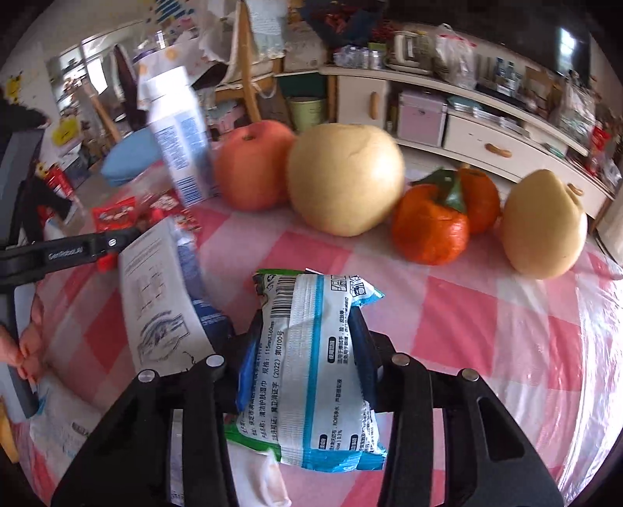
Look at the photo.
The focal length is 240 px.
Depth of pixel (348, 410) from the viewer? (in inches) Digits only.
2.8
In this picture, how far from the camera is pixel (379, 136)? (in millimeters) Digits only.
126
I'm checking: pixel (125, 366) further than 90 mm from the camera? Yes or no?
yes
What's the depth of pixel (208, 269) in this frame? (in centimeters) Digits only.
16.5
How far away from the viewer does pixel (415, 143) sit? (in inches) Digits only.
38.8
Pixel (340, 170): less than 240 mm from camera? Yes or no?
yes
